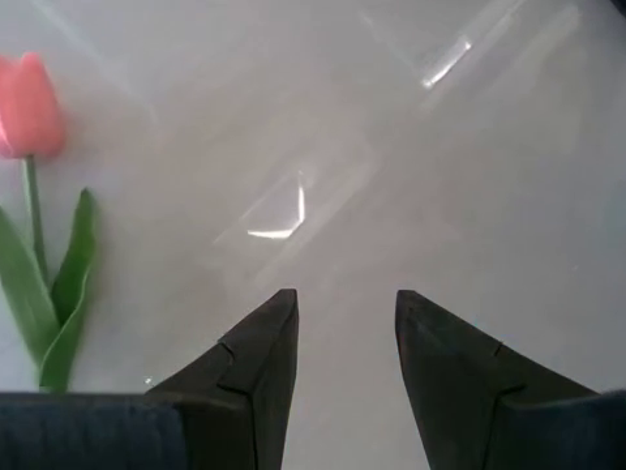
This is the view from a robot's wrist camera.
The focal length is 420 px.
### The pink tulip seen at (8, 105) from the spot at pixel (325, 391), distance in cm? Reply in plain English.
My estimate is 20.1cm.

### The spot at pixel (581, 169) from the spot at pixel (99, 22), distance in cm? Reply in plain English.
My estimate is 31.4cm.

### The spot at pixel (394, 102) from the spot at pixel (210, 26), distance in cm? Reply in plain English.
My estimate is 11.5cm.

